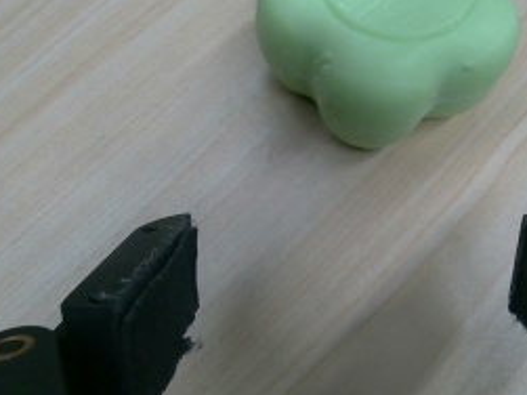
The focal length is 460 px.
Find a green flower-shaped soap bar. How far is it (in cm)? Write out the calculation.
Location: (391, 34)
Edges: (265, 55), (511, 55)
Size in pixels = 511 - 265 = 246 px
Actual size: about 5.9 cm
Distance from the camera = focal length * actual size / size in pixels = 460 * 5.9 / 246 = 11.0 cm
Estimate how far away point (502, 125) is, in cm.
13.6
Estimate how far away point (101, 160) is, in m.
0.131
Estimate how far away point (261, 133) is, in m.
0.134
